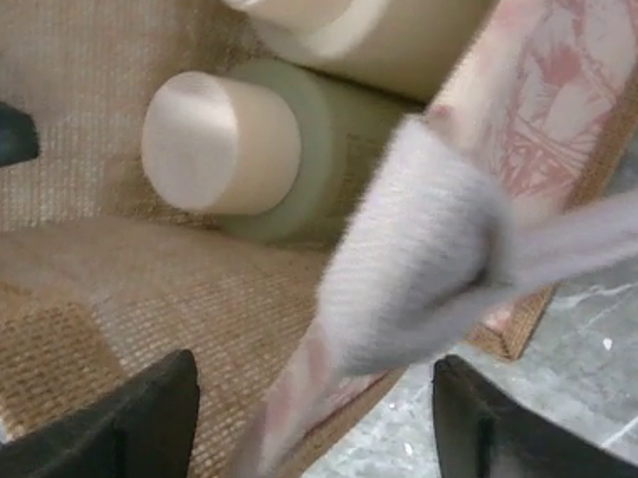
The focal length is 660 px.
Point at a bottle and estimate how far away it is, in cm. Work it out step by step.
Position in the image: (267, 148)
Opposite edges: (240, 237), (294, 68)
Span in pixels = √((294 - 240)² + (237 - 68)²) = 177 px
Physical span ≈ 6.2 cm
Depth = focal length · physical span / span in pixels = 660 · 6.2 / 177 = 23.1 cm
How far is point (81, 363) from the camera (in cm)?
15.1
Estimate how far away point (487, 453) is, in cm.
8.9
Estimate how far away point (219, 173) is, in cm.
21.2
